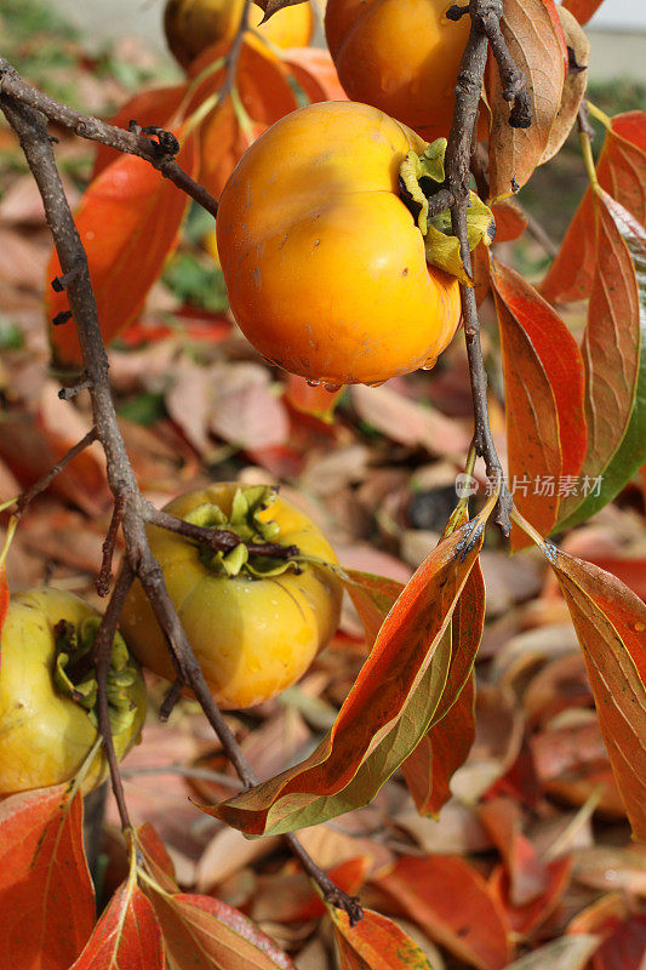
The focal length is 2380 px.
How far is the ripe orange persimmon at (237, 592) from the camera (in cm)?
83.3
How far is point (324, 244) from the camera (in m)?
0.707
